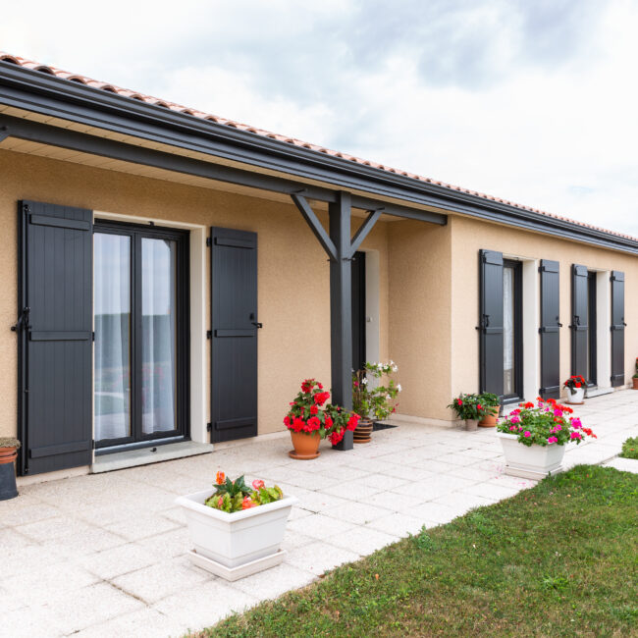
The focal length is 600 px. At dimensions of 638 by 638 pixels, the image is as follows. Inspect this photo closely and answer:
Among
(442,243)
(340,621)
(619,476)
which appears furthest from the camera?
(442,243)

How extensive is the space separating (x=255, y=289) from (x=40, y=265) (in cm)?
198

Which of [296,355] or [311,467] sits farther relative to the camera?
[296,355]

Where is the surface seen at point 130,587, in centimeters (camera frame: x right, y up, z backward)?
(-81, -115, -259)

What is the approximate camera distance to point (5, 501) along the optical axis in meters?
3.80

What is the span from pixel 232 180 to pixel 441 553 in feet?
9.98

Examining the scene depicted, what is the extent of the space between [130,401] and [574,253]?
6850 mm

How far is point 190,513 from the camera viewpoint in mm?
2787

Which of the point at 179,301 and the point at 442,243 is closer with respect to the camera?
the point at 179,301

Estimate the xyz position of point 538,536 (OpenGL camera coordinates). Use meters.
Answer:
(1.17, -1.16, -3.21)

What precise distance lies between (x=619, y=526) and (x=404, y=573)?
4.64 ft

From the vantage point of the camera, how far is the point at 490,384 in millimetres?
7070

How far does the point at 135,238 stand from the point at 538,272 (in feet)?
17.6

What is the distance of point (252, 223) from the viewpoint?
5.74 meters

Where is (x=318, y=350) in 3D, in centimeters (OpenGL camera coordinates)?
(-1, -34, -636)

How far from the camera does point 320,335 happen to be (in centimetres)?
638

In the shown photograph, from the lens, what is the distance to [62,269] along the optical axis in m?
4.32

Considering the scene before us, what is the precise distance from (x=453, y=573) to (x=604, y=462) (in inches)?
109

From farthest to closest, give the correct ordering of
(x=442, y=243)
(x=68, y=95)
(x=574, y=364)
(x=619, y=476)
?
(x=574, y=364)
(x=442, y=243)
(x=619, y=476)
(x=68, y=95)

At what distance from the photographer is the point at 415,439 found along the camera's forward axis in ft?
19.4

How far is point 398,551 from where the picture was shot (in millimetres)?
2967

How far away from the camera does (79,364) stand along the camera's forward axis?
14.4ft

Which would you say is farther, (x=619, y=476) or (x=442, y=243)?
(x=442, y=243)
